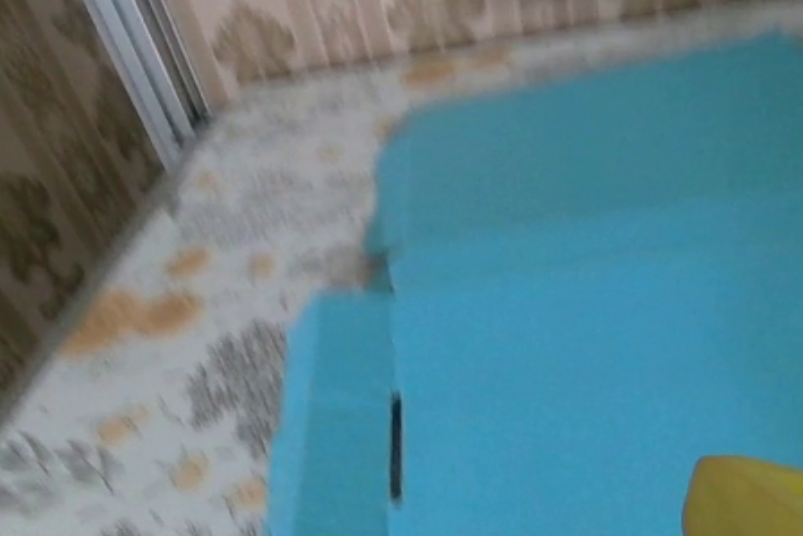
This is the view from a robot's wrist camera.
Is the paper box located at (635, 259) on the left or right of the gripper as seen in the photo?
right
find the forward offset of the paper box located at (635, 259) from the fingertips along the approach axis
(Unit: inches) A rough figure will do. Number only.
6
